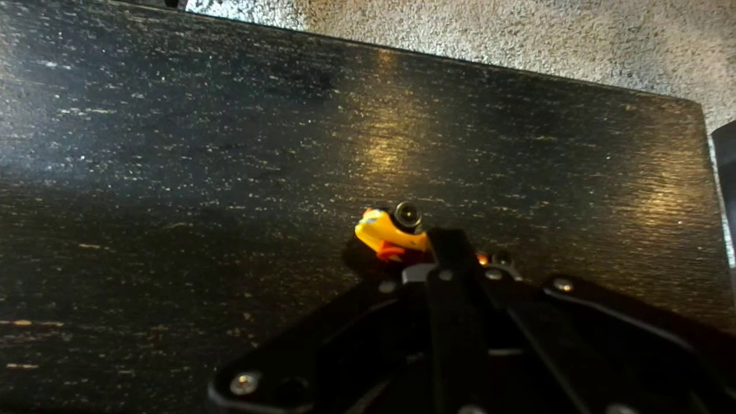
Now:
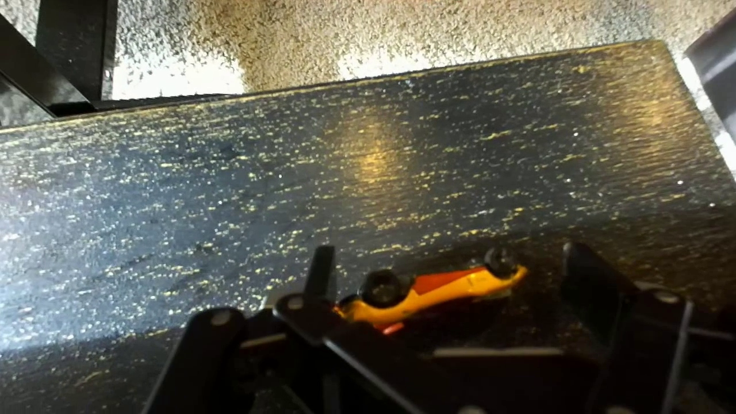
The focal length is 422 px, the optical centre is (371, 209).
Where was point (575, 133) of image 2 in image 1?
[607, 157]
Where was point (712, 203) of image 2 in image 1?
[700, 247]
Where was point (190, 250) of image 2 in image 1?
[276, 152]
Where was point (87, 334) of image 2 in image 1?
[181, 192]
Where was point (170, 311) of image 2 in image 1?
[250, 194]
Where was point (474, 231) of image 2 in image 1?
[505, 208]
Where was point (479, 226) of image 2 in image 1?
[510, 206]
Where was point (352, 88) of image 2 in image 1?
[438, 63]
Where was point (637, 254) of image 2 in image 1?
[628, 267]
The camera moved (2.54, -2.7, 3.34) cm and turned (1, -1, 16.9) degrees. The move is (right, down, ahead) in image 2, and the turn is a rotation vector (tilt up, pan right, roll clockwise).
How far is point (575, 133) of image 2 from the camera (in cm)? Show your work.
In image 1: (607, 157)
Lens distortion: small
With the camera's turn undone = (607, 157) rotated by (-1, 1, -16.9) degrees = (591, 96)
Parallax in y = 96 - 133 = -37 px
Pixels from centre = 96 - 209 = -113 px
Depth = (focal length × move down - pixels from centre × move ahead) / parallax = (422 × (-2.7) - (-113) × 3.34) / (-37) = (-1139.4 - (-377.42)) / (-37) = -761.98 / (-37) = 20.6 cm
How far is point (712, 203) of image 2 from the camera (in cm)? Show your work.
In image 1: (700, 247)
Lens distortion: small
With the camera's turn undone = (700, 247) rotated by (-1, 1, -16.9) degrees = (710, 155)
Parallax in y = 155 - 203 = -48 px
Pixels from centre = 155 - 209 = -54 px
Depth = (focal length × move down - pixels from centre × move ahead) / parallax = (422 × (-2.7) - (-54) × 3.34) / (-48) = (-1139.4 - (-180.36)) / (-48) = -959.04 / (-48) = 20.0 cm
